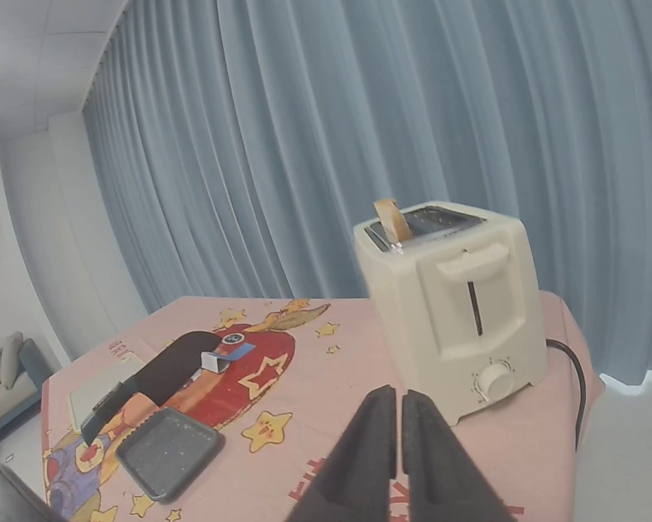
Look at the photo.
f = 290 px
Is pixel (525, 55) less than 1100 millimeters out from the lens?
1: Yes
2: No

1

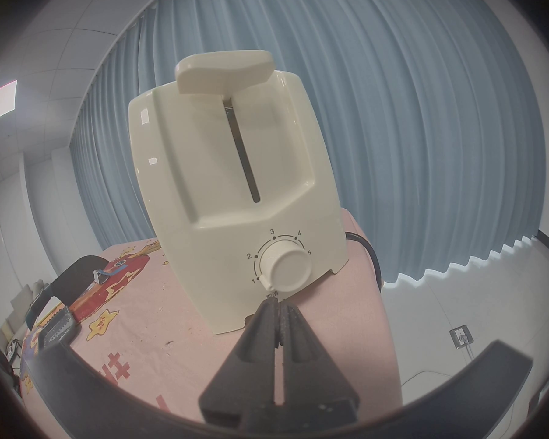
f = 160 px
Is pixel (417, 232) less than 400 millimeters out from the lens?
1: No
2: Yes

1

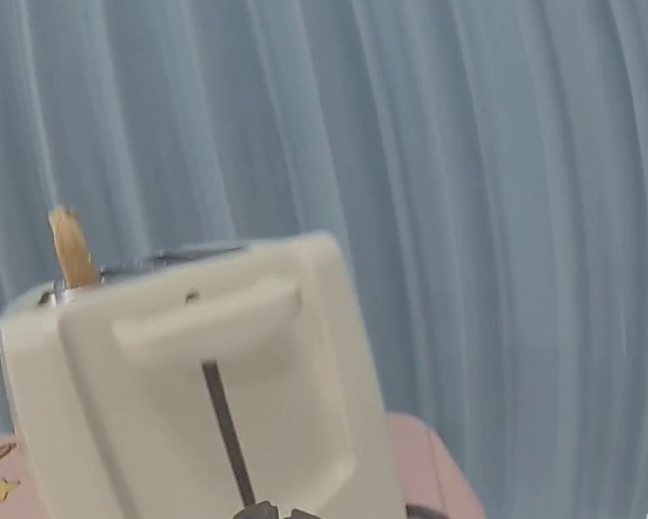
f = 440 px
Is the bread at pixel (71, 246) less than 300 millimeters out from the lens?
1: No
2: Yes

2

